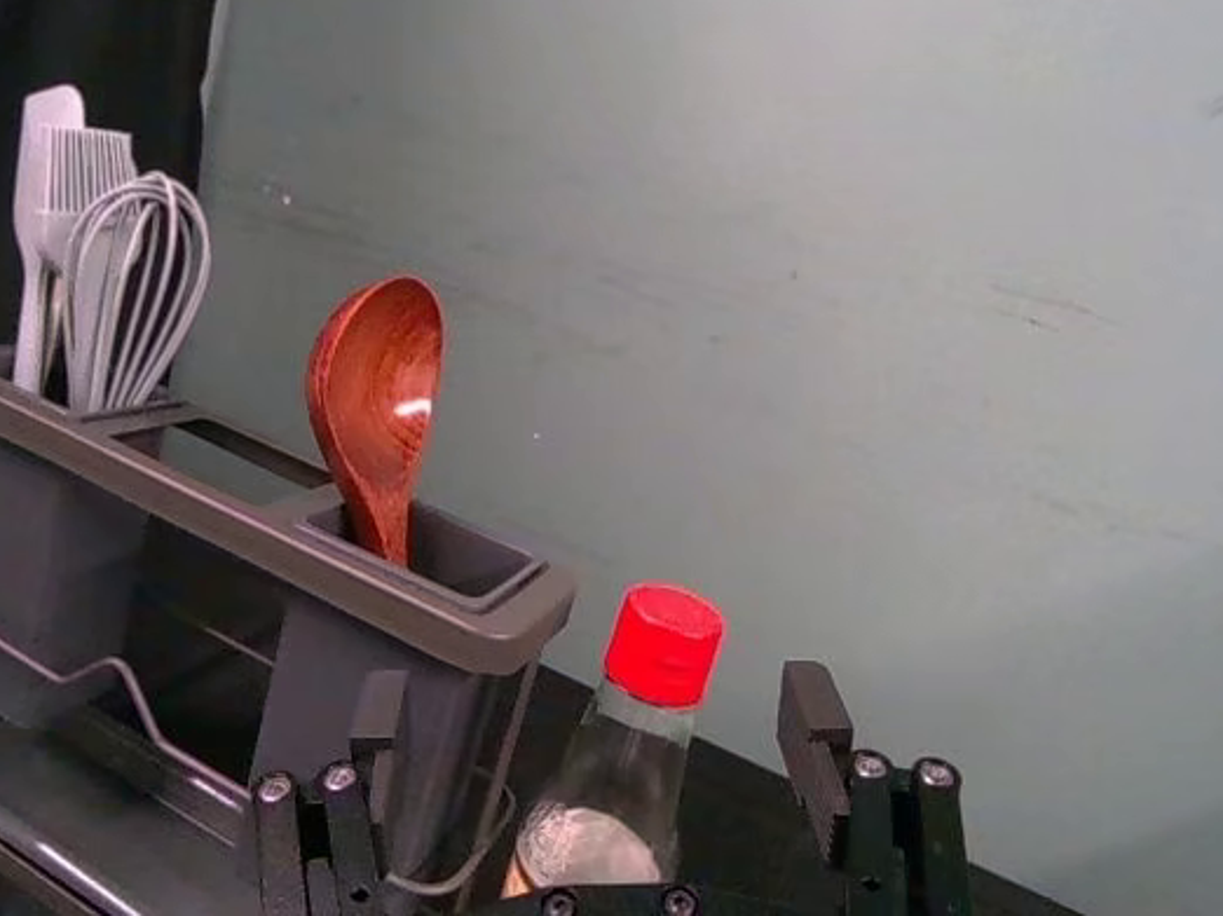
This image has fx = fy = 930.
### will need to grip the red cap, how wide is it
(in millimeters) Tell me briefly.
Just about 27 mm.

### Compute the norm of the vector from the bottle at (598,828) to the red cap at (666,636). (in millimeters) Tell me briefly.
~61 mm

